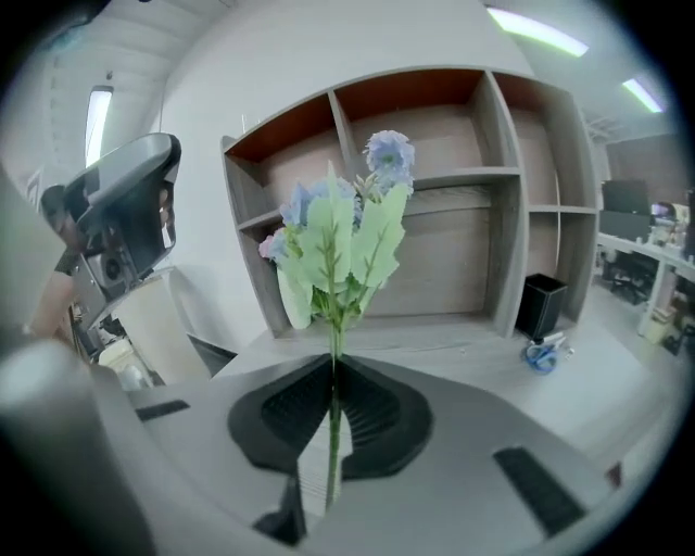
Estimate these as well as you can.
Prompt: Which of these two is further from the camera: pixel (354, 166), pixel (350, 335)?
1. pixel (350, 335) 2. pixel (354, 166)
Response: 1.

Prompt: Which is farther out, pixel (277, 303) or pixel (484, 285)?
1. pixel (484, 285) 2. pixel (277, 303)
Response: 2.

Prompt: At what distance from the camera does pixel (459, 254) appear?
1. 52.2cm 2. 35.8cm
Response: 2.

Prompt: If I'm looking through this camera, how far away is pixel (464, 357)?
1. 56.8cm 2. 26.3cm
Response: 2.

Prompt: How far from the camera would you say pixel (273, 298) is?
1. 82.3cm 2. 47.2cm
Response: 2.

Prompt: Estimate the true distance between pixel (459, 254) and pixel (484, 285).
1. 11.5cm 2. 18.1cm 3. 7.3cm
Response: 1.

